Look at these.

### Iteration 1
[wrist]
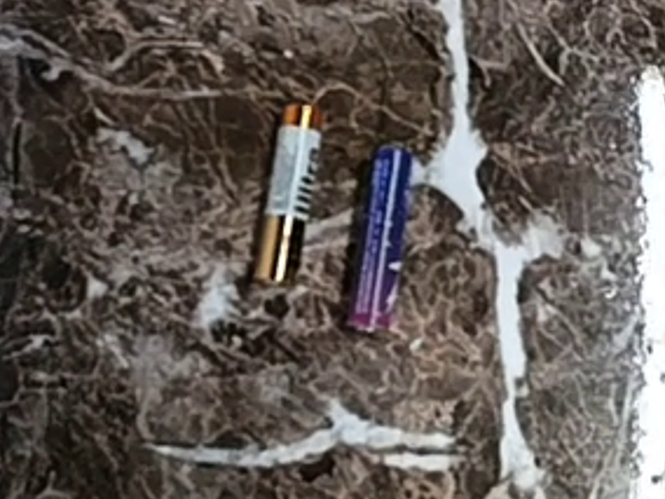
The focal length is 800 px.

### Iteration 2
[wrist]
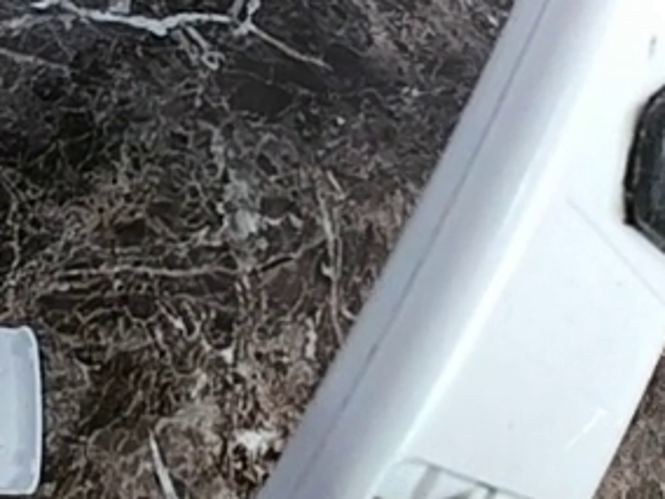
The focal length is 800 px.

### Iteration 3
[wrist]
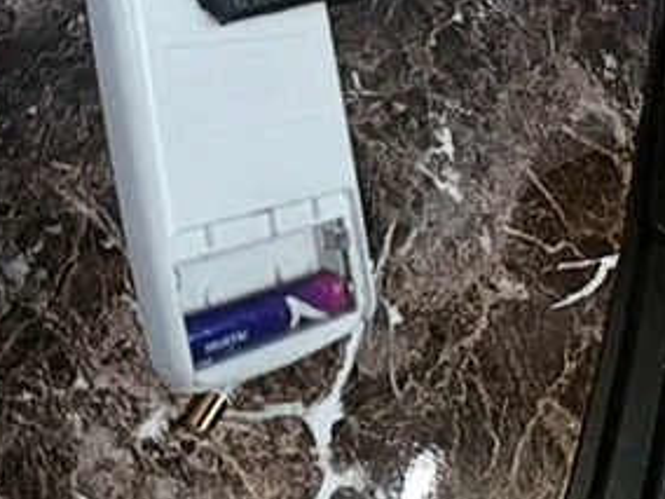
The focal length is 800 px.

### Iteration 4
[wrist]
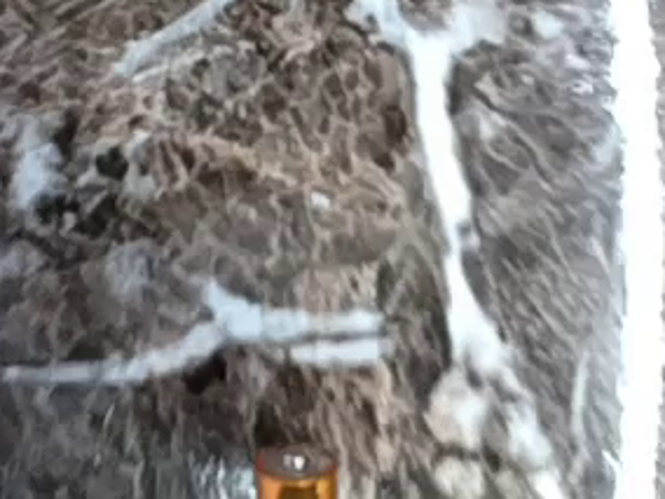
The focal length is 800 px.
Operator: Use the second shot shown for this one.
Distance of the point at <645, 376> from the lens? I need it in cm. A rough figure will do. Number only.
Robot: 12
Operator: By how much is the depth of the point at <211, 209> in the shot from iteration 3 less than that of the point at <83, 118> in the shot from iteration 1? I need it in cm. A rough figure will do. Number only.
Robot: 5
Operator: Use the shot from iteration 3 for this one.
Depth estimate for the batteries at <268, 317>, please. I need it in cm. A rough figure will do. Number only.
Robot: 16
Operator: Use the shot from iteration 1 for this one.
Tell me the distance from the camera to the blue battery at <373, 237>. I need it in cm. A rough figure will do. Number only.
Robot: 18
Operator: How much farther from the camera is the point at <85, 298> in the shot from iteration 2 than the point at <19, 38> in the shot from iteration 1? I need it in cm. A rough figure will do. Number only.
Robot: 4
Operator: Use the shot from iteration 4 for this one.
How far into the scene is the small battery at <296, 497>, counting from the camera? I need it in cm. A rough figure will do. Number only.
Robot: 9
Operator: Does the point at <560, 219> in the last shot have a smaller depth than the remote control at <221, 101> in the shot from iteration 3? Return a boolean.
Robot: True
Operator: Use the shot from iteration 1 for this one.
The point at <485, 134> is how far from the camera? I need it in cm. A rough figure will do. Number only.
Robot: 19
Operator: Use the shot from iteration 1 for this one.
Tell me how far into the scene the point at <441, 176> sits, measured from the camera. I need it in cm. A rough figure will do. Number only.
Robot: 19
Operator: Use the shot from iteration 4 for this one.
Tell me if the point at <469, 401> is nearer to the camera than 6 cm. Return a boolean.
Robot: False
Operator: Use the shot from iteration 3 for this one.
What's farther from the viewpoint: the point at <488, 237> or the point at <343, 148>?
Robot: point at <488, 237>
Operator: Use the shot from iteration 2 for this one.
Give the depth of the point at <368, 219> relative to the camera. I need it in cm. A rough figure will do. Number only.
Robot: 34
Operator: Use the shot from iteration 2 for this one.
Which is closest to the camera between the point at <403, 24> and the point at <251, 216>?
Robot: point at <251, 216>
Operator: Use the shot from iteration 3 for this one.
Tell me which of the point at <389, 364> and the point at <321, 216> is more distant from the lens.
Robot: point at <389, 364>
